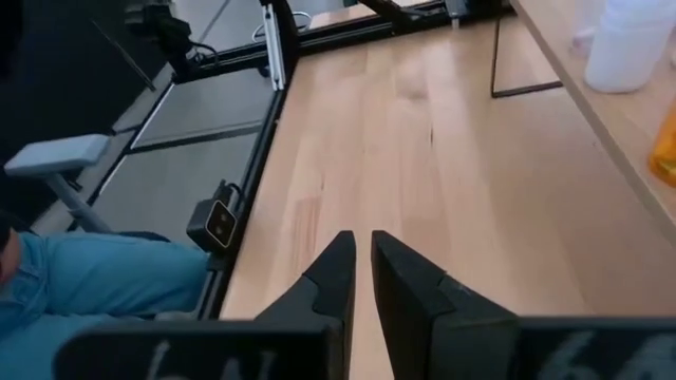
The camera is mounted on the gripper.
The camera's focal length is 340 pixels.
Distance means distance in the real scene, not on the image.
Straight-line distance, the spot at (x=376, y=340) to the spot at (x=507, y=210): 18cm.
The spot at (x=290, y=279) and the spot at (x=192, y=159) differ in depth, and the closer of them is the spot at (x=290, y=279).
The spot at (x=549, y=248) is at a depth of 30cm.
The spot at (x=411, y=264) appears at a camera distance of 8cm.
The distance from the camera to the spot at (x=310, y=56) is 68cm.
